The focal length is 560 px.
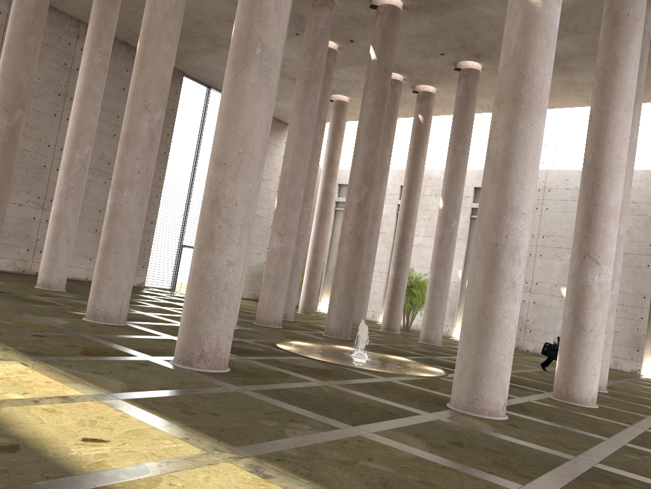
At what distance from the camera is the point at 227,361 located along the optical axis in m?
8.30

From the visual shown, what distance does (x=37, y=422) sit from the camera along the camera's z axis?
457 centimetres

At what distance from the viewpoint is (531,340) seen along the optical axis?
24.7 metres

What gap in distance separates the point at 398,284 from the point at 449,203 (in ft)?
14.7

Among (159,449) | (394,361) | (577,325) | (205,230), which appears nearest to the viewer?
(159,449)

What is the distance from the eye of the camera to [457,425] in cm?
712

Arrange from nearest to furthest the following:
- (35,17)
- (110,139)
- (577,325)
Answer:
(577,325), (35,17), (110,139)

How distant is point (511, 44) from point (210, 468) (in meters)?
7.37

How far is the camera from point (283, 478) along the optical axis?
422cm

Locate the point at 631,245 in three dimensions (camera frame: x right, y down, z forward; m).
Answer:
(12.46, 0.04, 22.94)

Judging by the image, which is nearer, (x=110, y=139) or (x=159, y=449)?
(x=159, y=449)

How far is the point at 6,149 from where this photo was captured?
45.7ft

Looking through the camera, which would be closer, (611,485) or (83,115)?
(611,485)

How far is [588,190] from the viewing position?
1127 cm

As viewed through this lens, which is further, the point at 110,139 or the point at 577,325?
the point at 110,139

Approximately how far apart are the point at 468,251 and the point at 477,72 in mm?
9332

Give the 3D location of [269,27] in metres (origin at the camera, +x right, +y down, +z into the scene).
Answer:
(-0.84, -3.22, 8.38)

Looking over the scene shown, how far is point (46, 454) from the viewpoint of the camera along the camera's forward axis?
3914 mm

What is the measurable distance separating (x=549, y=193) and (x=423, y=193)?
629 centimetres

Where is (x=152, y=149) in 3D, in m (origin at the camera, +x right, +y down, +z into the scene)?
(-3.60, -1.97, 11.77)

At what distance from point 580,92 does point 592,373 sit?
14782 mm

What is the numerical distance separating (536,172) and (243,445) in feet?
19.3

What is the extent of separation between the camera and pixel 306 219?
20.8m
